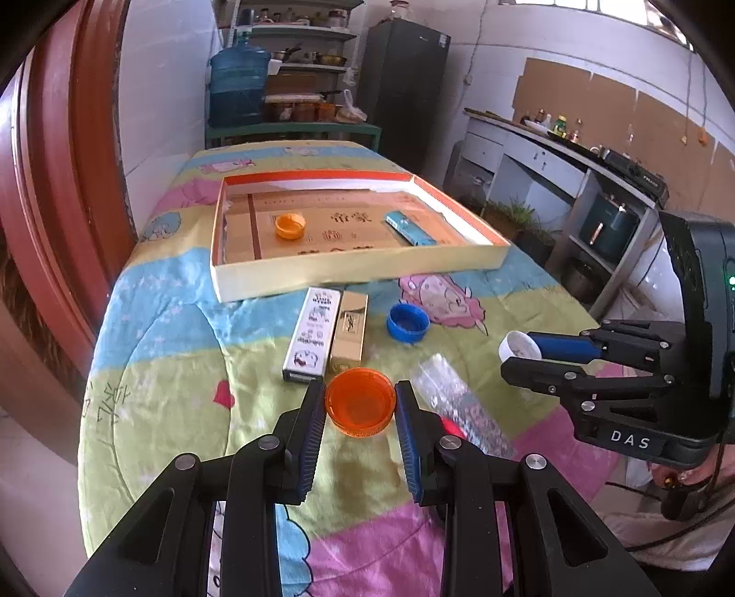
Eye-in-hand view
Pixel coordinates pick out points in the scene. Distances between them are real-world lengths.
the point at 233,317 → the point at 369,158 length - 57.9 centimetres
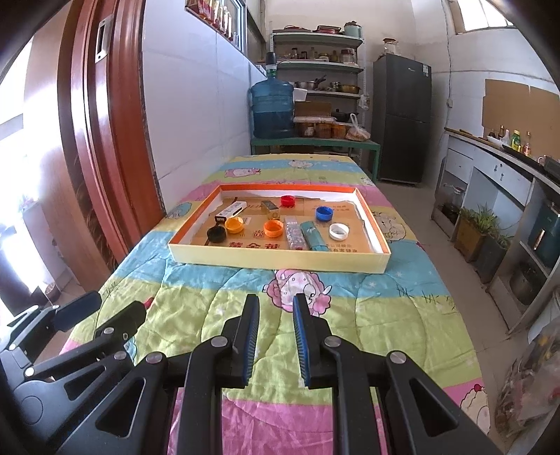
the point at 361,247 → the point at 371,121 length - 235.0 centimetres
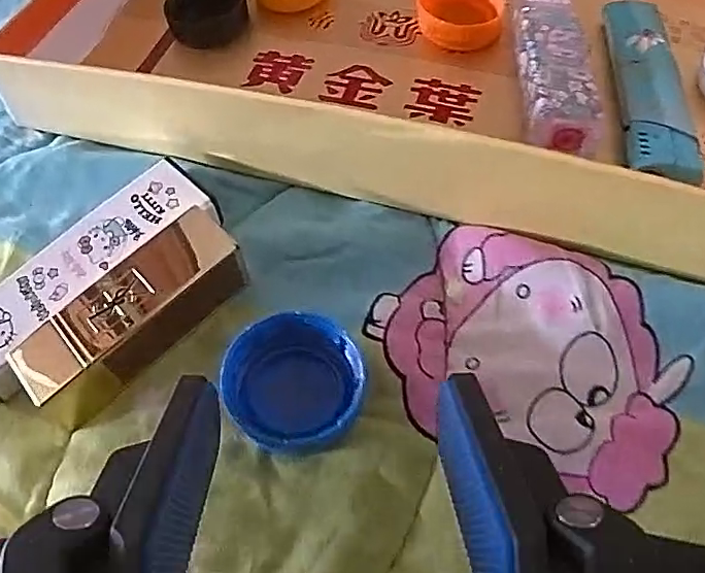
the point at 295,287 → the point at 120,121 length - 7.4 centimetres
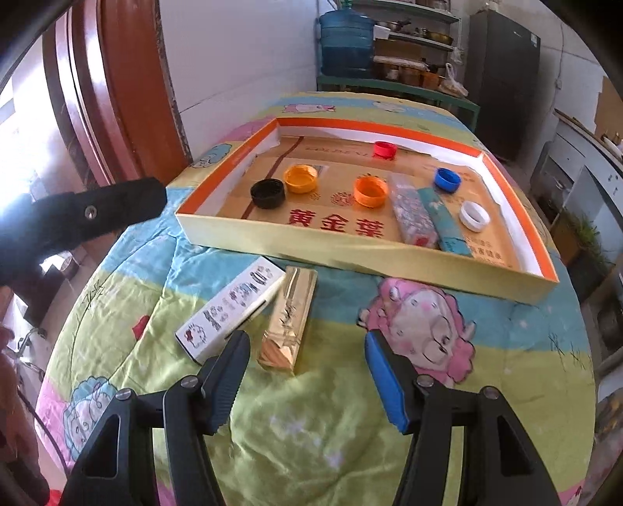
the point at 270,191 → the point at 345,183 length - 7.2 centimetres
